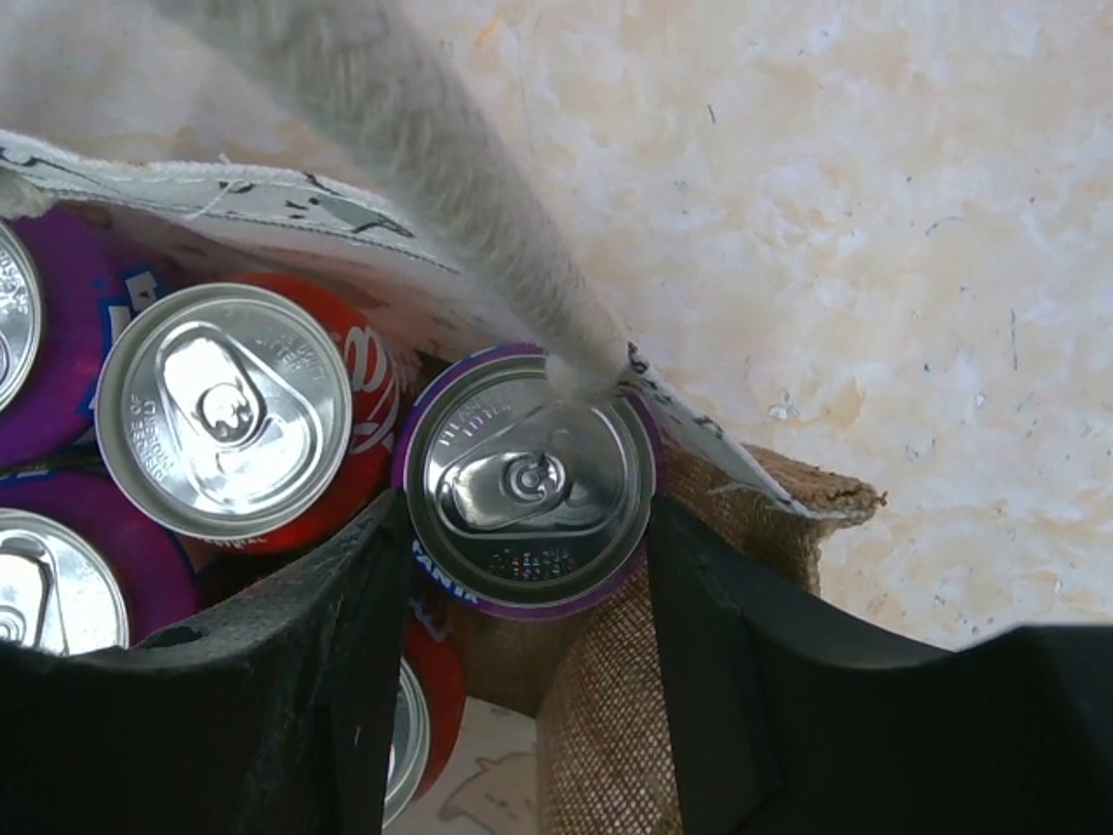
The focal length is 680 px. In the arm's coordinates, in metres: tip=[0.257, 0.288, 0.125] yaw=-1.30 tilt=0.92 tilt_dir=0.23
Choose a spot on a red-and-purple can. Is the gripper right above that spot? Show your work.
Red-and-purple can: pixel (94, 578)
Where the gripper would land: (539, 515)
Gap right in the picture: about -0.092 m
Gap up in the picture: about -0.013 m
Picture right, in the arm's axes = (cos(yaw), sin(yaw)) = (cos(-1.30), sin(-1.30)) = (0.267, -0.964)
Picture up, in the arm's axes = (-sin(yaw), cos(yaw)) = (0.964, 0.267)
Move = gap right * picture right + gap up * picture up = -0.092 * (0.267, -0.964) + (-0.013) * (0.964, 0.267) = (-0.037, 0.085) m
Target = tip + move = (0.257, 0.288) + (-0.037, 0.085) = (0.220, 0.373) m
Length of the move = sqrt((-0.037)^2 + 0.085^2) = 0.093 m
Lined up (within 0.02 m)? 0.093 >= 0.02, so no
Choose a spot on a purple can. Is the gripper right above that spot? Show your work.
Purple can: pixel (75, 282)
Where the gripper would land: (539, 515)
Gap right in the picture: about -0.100 m
Gap up in the picture: about 0.050 m
Picture right, in the arm's axes = (cos(yaw), sin(yaw)) = (cos(-1.30), sin(-1.30)) = (0.267, -0.964)
Picture up, in the arm's axes = (-sin(yaw), cos(yaw)) = (0.964, 0.267)
Move = gap right * picture right + gap up * picture up = -0.100 * (0.267, -0.964) + 0.050 * (0.964, 0.267) = (0.021, 0.110) m
Target = tip + move = (0.257, 0.288) + (0.021, 0.110) = (0.278, 0.398) m
Length of the move = sqrt(0.021^2 + 0.110^2) = 0.112 m
Lined up (within 0.02 m)? 0.112 >= 0.02, so no
